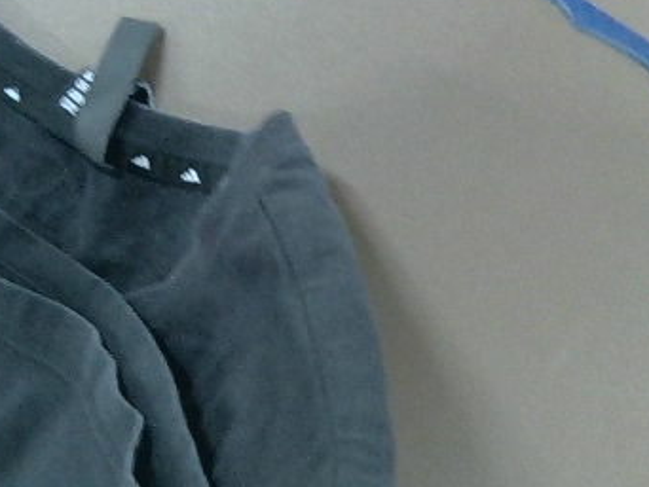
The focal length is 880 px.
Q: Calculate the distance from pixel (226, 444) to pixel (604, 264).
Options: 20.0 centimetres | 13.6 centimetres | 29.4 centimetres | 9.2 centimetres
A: 13.6 centimetres
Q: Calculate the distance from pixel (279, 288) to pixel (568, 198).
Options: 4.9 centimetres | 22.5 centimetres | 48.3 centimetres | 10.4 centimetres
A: 10.4 centimetres
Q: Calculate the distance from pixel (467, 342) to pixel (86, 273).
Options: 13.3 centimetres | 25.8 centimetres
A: 13.3 centimetres
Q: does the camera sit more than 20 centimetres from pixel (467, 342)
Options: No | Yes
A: Yes
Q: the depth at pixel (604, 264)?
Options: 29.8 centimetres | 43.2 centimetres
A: 29.8 centimetres
